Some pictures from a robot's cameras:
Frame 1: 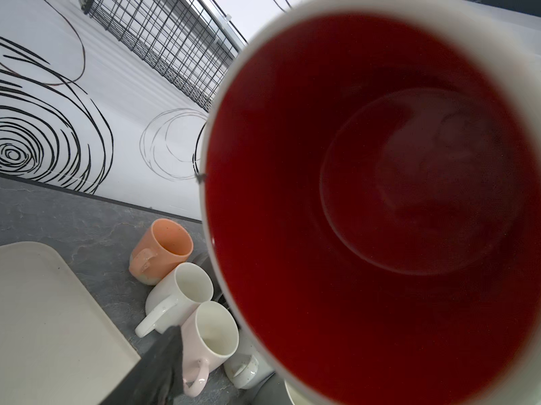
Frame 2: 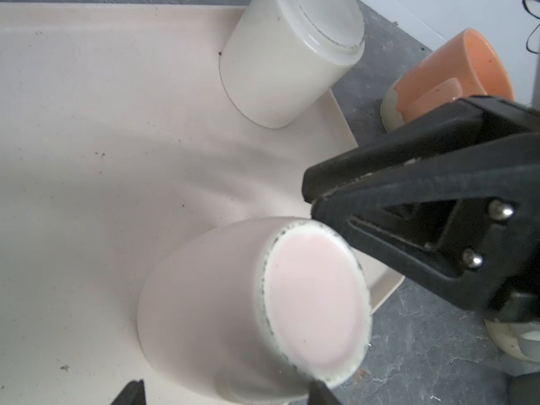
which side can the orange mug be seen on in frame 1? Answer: left
